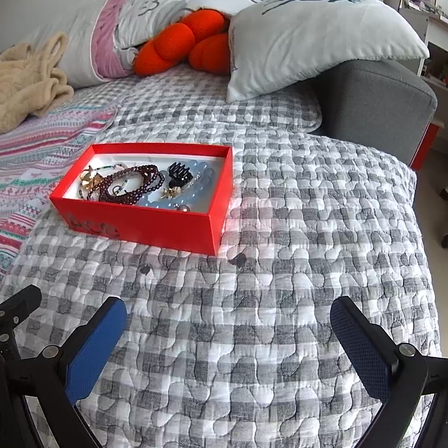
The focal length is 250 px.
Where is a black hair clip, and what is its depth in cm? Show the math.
Location: (181, 176)
Endpoints: (179, 163), (181, 187)
Size in the image = sqrt((181 - 179)**2 + (187 - 163)**2) = 24 px
Real size ~ 2.3 cm
Depth = focal length * real size / size in the image = 250 * 2.3 / 24 = 24.0 cm
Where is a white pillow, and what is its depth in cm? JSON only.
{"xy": [284, 39], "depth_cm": 32.5}
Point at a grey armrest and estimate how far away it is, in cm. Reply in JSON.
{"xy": [375, 104], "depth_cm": 30.7}
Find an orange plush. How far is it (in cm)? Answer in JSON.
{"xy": [196, 36], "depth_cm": 55.5}
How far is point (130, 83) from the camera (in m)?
0.710
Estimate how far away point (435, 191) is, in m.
0.834
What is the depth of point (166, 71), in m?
0.655
